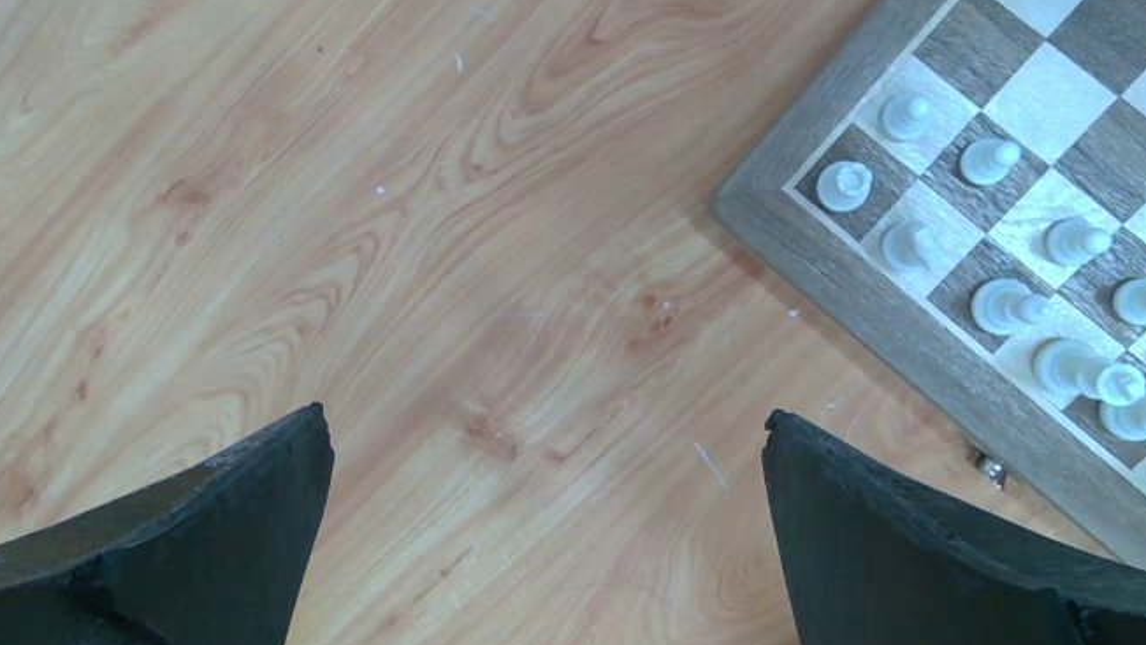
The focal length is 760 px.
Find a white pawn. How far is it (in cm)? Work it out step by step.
Location: (1008, 308)
Endpoints: (974, 297), (1041, 319)
Apparent size = √((1041 - 974)² + (319 - 297)²) = 71 px
Actual size ≈ 2.4 cm
Depth = focal length × actual size / apparent size = 760 × 2.4 / 71 = 25.7 cm
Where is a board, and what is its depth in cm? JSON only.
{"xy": [1080, 27], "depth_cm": 25.3}
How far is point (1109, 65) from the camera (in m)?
0.25
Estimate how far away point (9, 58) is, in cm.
36.7
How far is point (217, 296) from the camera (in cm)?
35.6
